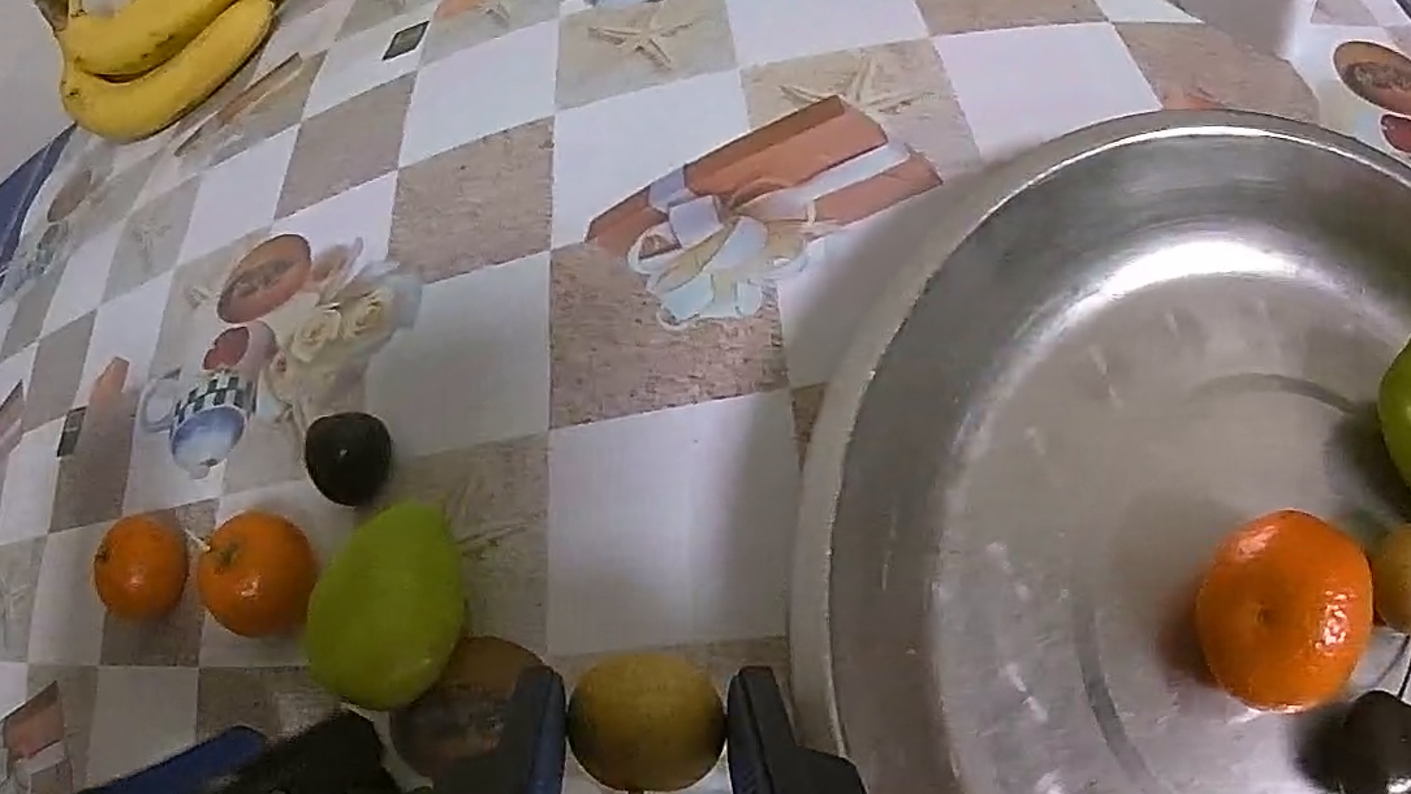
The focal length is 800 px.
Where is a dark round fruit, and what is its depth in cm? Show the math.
Location: (348, 452)
Opposite edges: (348, 411), (348, 505)
Size in the image = 505 − 411 = 94 px
Actual size ≈ 2.7 cm
Depth = focal length × actual size ÷ size in the image = 800 × 2.7 ÷ 94 = 23.0 cm
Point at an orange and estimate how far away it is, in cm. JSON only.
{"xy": [260, 557], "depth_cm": 20.3}
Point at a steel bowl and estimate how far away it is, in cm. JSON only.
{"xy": [1143, 340], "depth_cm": 16.4}
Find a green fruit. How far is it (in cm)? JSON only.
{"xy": [391, 599], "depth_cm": 17.8}
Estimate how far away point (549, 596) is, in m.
0.199
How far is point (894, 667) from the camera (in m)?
0.151
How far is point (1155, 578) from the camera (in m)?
0.149
